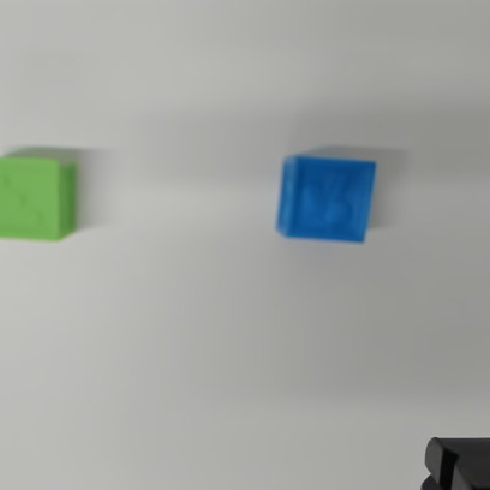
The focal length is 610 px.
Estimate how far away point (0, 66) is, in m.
0.441
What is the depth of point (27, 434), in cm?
49.1
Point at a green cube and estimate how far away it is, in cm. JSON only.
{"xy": [23, 198], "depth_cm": 40.9}
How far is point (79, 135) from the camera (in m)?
0.449
